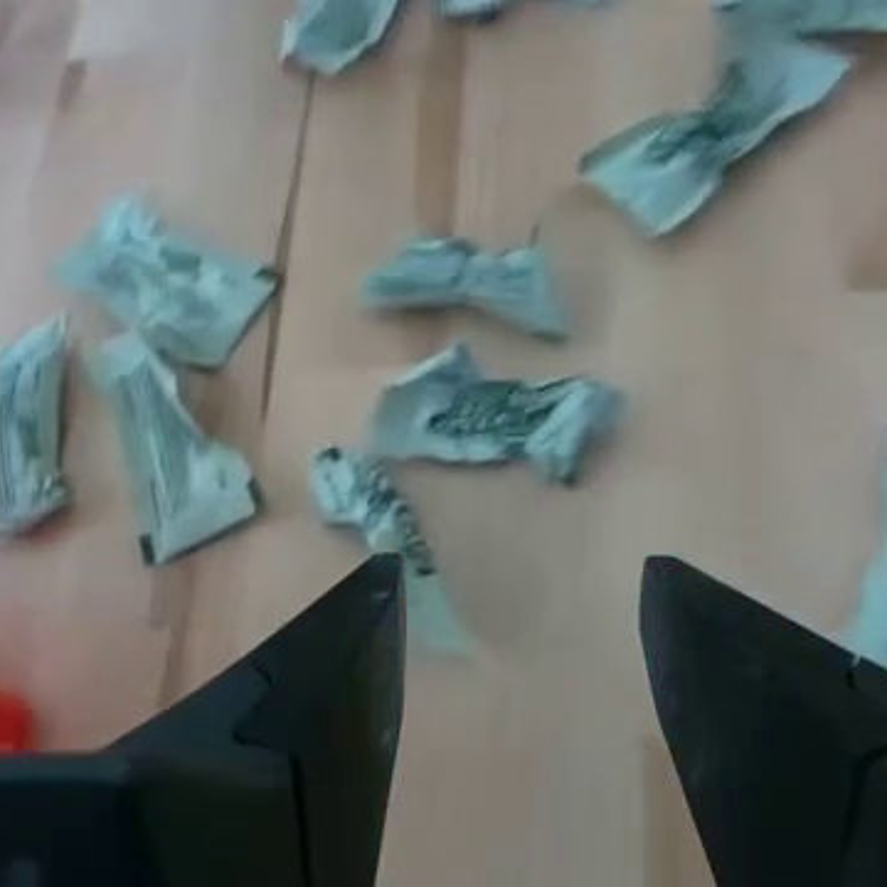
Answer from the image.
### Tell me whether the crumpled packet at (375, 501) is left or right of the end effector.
left

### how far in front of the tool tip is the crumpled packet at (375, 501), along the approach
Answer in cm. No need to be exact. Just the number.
6

